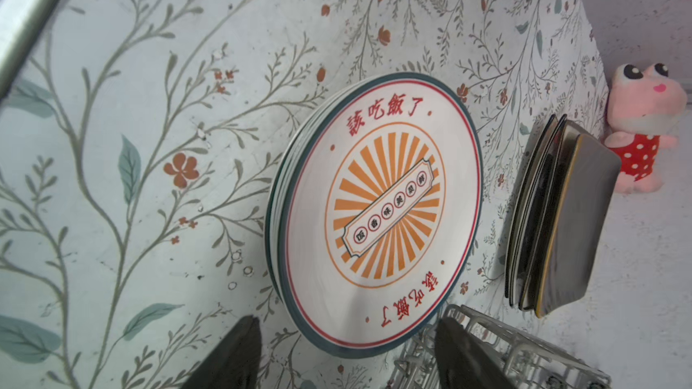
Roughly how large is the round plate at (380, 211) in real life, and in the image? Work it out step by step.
Actual size ≈ 17.5 cm
Edges: (366, 356), (392, 74)
Apparent size = √((392 − 366)² + (356 − 74)²) = 283 px
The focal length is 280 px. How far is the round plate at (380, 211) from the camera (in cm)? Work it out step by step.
Distance from the camera = focal length × actual size ÷ apparent size = 280 × 17.5 ÷ 283 = 17.3 cm
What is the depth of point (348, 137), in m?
0.162
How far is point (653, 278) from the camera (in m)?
0.466
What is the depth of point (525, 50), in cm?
31.3
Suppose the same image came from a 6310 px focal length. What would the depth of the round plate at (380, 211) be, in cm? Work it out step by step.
Distance from the camera = focal length × actual size ÷ apparent size = 6310 × 17.5 ÷ 283 = 390.2 cm
